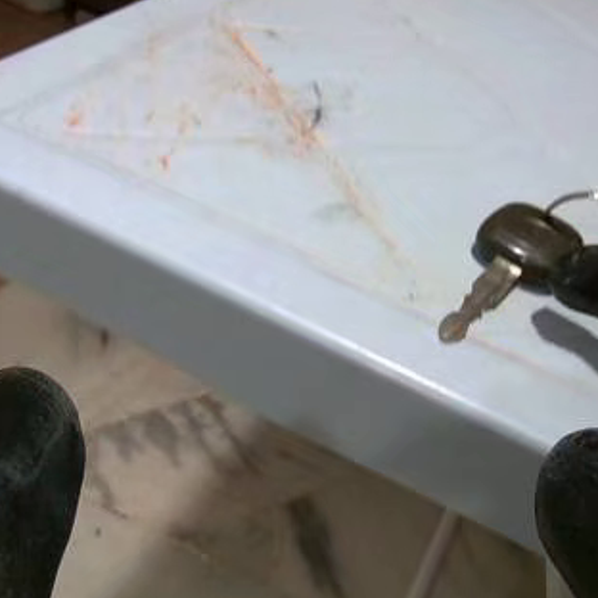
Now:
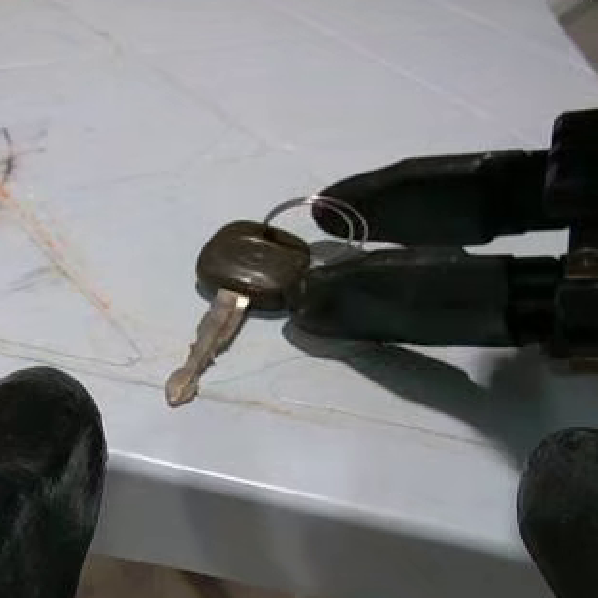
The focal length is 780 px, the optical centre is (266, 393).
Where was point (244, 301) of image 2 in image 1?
[517, 271]
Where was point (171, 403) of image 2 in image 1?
[443, 339]
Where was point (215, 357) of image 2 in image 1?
[484, 312]
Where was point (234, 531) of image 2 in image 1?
[475, 459]
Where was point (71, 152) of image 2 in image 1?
[370, 115]
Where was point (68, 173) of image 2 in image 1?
[366, 132]
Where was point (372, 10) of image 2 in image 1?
out of view
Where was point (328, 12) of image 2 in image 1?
out of view
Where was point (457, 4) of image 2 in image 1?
out of view
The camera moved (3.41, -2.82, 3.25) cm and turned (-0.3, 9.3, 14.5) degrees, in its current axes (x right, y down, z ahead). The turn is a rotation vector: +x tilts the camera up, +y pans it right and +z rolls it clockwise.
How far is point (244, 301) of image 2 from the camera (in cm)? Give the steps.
Same point in image 1: (517, 271)
Lens distortion: small
Corrected for the turn = (517, 271) rotated by (0.3, -9.3, -14.5) degrees = (347, 230)
Parallax in x = 347 − 244 = 103 px
Pixels from centre = 347 − 266 = 81 px
Depth = (focal length × move right − pixels from centre × move ahead) ÷ parallax = (780 × 3.41 − 81 × 3.25) ÷ 103 = (2659.8 − 263.25) ÷ 103 = 2396.55 ÷ 103 = 23.3 cm
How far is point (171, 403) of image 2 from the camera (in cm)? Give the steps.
Same point in image 1: (443, 339)
Lens distortion: small
Corrected for the turn = (443, 339) rotated by (0.3, -9.3, -14.5) degrees = (296, 310)
Parallax in x = 296 − 171 = 125 px
Pixels from centre = 296 − 266 = 30 px
Depth = (focal length × move right − pixels from centre × move ahead) ÷ parallax = (780 × 3.41 − 30 × 3.25) ÷ 125 = (2659.8 − 97.5) ÷ 125 = 2562.3 ÷ 125 = 20.5 cm
